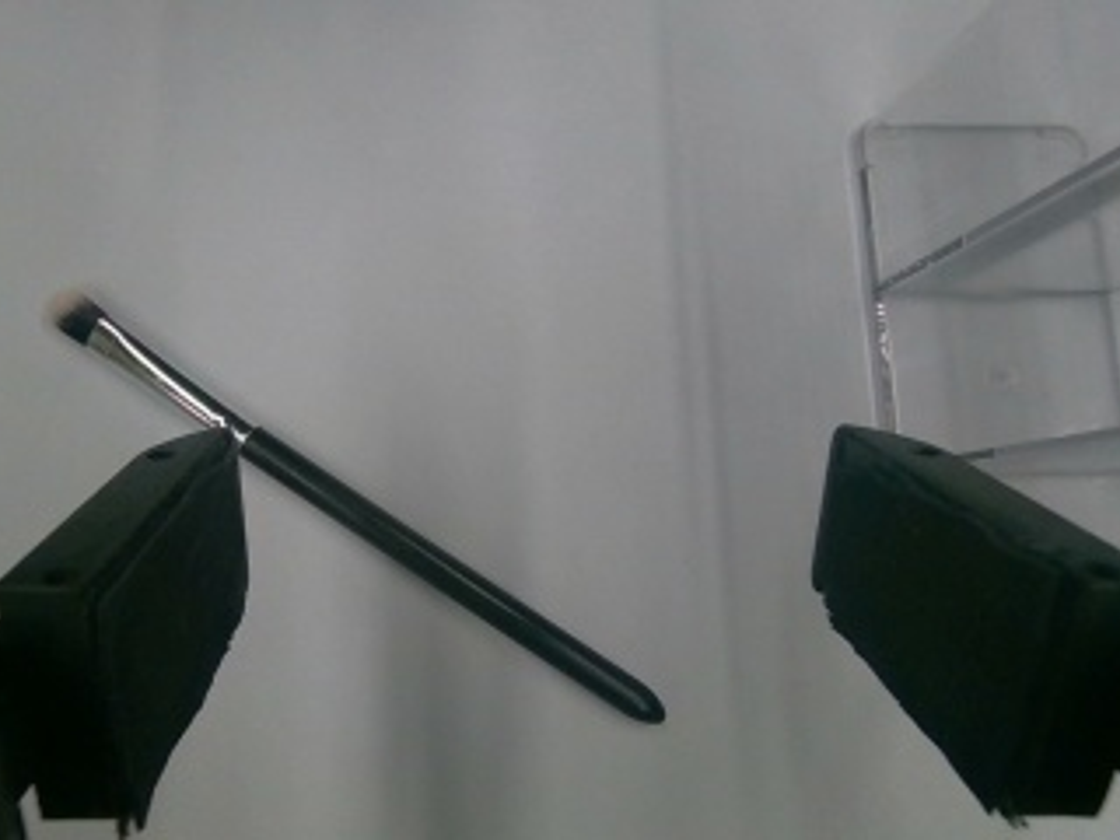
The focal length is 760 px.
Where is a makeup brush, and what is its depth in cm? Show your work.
Location: (369, 516)
Edge pixels: (63, 308), (660, 719)
Apparent span = √((660 − 63)² + (719 − 308)²) = 725 px
Physical span ≈ 15.5 cm
Distance from the camera = focal length × physical span ÷ apparent span = 760 × 15.5 ÷ 725 = 16.2 cm
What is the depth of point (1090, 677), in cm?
6.2
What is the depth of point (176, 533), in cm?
7.6
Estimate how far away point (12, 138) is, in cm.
17.2
